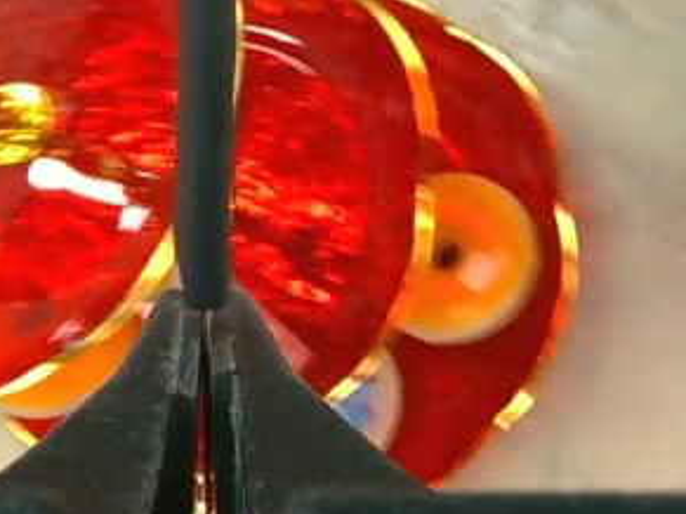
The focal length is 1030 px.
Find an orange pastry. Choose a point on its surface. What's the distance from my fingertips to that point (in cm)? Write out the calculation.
Where the fingertips would meet: pixel (206, 307), depth ≈ 15.0 cm
Orange pastry: pixel (472, 286), depth ≈ 41.1 cm
Ahead = object depth - fingertip depth = 41.1 - 15.0 = 26.1 cm
Right of the fingertips ≈ 10.4 cm
Down from the fingertips ≈ 1.8 cm
Straight-line distance = sqrt(ahead^2 + right^2 + down^2) = sqrt(26.1^2 + 10.4^2 + 1.8^2) = 28.2 cm
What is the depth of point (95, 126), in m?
0.273
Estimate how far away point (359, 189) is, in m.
0.330
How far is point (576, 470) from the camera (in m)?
0.406
